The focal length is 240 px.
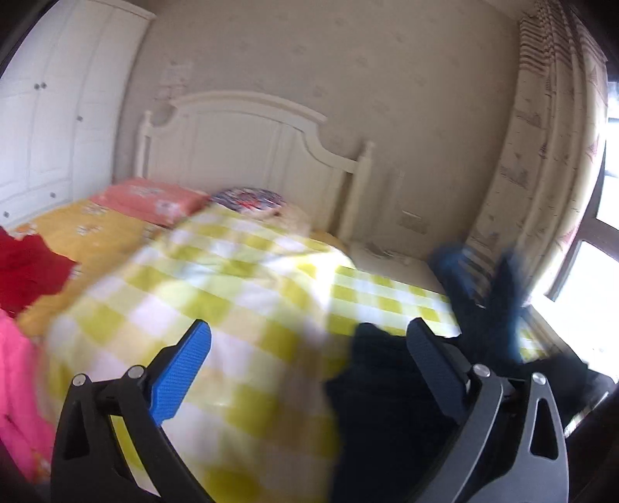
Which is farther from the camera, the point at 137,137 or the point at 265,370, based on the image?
the point at 137,137

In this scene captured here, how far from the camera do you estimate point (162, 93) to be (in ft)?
3.676

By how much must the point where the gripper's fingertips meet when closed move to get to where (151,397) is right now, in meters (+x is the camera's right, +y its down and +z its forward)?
(-0.052, 0.013, -0.076)

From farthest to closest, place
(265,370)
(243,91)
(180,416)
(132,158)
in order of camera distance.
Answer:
(132,158) > (243,91) > (265,370) > (180,416)

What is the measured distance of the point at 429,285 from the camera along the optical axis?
1.049 metres

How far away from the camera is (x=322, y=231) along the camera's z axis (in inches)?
51.14

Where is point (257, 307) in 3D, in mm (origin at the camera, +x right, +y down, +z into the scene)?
(-78, 82, 349)

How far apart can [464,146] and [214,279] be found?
1.402 meters

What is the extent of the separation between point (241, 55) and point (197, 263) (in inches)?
53.05

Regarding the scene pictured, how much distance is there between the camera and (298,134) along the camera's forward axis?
1.143m

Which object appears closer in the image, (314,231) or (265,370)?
(265,370)

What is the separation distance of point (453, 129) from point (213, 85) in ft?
4.695

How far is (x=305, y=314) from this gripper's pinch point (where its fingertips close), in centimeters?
27.8

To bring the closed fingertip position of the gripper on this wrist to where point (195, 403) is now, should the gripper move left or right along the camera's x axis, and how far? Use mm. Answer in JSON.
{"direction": "left", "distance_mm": 125}

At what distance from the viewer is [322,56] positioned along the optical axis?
97.0 centimetres

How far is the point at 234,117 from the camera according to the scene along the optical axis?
1.133 m

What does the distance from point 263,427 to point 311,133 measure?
123.8cm

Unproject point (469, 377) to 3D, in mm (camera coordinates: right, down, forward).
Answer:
(58, 45, 63)

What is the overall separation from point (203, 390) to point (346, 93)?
134.4 centimetres

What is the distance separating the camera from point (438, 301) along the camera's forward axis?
59.8 cm

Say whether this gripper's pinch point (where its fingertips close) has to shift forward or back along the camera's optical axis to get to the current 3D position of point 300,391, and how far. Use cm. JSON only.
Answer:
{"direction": "forward", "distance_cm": 14.1}

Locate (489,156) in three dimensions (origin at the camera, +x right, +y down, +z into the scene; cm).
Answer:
(107.8, -57.8, 102.9)

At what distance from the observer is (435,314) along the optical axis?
53.8cm

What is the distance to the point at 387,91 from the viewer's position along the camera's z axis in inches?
39.63

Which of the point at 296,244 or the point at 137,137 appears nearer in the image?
the point at 296,244

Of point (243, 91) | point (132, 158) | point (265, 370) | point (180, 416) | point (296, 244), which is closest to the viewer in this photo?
point (180, 416)

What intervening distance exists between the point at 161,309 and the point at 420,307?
570mm
